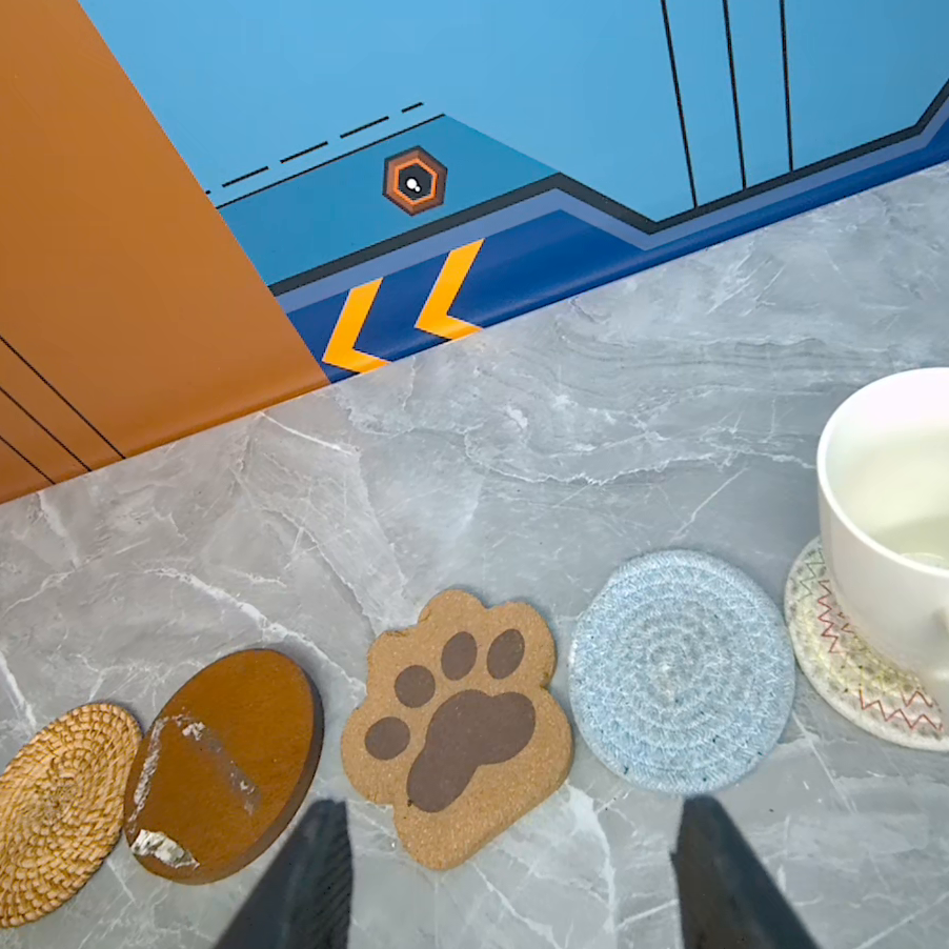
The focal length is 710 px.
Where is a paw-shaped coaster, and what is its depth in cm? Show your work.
Pixel: (455, 748)
Edge pixels: (363, 794), (554, 647)
Apparent size = sqrt((554 - 363)**2 + (794 - 647)**2) = 241 px
True size ~ 11.1 cm
Distance from the camera = focal length * true size / apparent size = 710 * 11.1 / 241 = 32.7 cm
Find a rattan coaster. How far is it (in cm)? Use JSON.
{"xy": [47, 827], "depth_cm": 38.4}
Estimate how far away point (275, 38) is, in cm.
42.7
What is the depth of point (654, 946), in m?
0.270
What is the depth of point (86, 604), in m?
0.494
